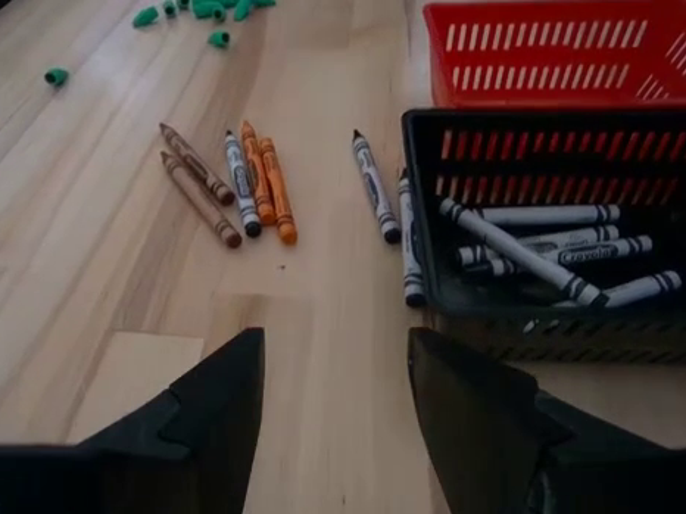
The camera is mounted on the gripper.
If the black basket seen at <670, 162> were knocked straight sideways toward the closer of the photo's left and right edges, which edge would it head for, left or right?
Right.
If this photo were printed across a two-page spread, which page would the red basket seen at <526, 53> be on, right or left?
Right.
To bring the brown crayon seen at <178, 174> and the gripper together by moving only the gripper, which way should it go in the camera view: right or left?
Left.
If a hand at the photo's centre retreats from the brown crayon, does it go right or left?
Right.
